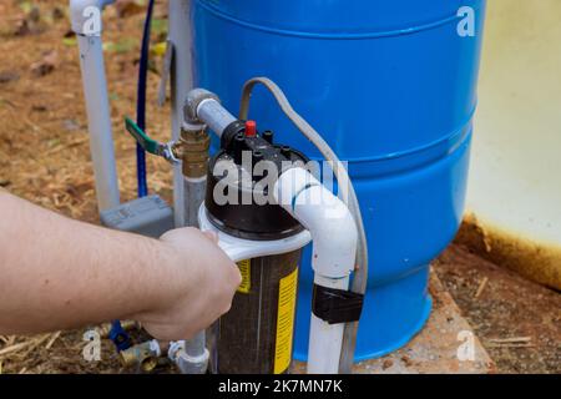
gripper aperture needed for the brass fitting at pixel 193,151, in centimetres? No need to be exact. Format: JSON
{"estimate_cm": 4}
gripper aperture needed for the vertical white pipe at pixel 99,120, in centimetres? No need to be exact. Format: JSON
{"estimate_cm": 3}
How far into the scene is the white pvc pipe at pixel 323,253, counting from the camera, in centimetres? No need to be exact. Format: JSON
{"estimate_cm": 104}
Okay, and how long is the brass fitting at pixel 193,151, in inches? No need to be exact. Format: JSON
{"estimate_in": 2}
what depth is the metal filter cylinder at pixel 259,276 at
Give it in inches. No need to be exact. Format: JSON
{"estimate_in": 49}
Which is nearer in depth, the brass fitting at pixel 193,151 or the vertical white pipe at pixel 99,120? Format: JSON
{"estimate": "brass fitting"}
